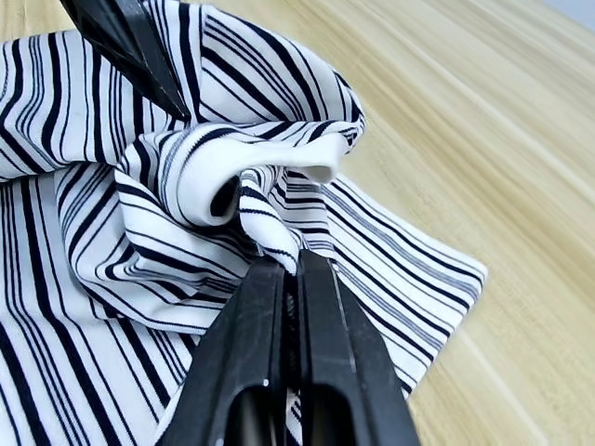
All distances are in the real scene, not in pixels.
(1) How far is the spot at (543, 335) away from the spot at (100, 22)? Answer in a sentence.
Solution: The Euclidean distance from the spot at (543, 335) to the spot at (100, 22) measures 23.5 centimeters.
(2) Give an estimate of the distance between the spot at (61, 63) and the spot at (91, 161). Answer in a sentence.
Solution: The Euclidean distance from the spot at (61, 63) to the spot at (91, 161) measures 4.1 centimeters.
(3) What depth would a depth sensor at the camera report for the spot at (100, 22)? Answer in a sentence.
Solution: Measured from the camera, the spot at (100, 22) is 8.7 centimeters away.
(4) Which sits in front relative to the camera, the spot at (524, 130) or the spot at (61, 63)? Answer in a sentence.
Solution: Of the spot at (524, 130) and the spot at (61, 63), the one in front from the camera's view is the spot at (61, 63).
